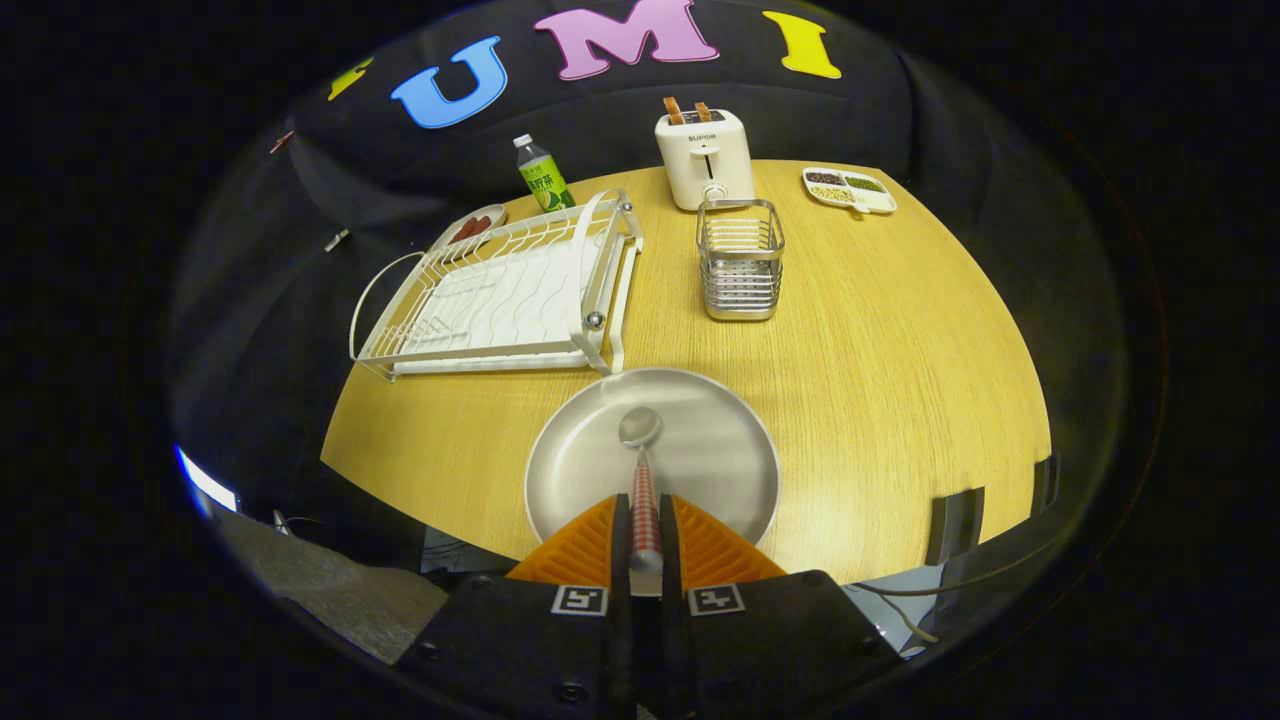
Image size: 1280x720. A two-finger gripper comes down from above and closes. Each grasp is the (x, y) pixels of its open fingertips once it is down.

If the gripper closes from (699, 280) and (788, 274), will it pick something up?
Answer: Yes

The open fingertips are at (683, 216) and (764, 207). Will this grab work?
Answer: No

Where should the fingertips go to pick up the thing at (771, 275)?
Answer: [[690, 251], [791, 247]]

